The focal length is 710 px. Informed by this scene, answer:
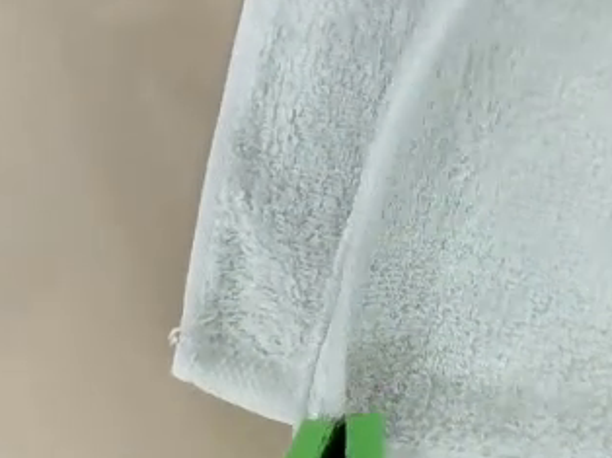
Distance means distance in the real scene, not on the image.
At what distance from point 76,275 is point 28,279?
1.7 cm

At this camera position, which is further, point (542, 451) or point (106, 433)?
point (106, 433)

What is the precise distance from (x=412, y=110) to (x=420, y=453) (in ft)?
0.307

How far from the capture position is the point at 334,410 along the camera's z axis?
0.626 feet

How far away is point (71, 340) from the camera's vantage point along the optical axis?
0.666 feet

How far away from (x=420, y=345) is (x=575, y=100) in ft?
0.251

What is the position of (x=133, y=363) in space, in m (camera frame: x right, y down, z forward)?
(-0.051, 0.039, 0.202)

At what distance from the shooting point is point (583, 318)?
0.177 m

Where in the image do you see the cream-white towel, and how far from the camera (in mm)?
[554,162], 172 mm

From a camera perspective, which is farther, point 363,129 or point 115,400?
point 115,400

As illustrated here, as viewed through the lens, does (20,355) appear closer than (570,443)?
No

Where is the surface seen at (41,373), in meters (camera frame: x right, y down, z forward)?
(-0.083, 0.044, 0.207)

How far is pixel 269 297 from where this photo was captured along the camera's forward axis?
0.192m

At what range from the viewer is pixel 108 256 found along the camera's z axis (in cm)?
19.6

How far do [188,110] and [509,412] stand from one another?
12.0cm

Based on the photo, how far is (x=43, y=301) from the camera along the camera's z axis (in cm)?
20.2

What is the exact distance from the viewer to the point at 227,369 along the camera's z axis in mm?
198

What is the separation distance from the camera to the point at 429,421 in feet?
0.611
